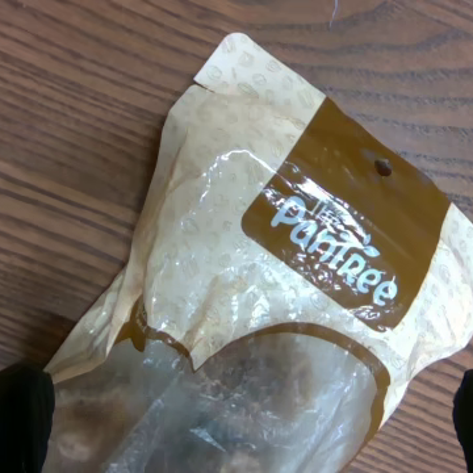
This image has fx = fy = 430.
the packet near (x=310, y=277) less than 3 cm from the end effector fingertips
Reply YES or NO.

NO

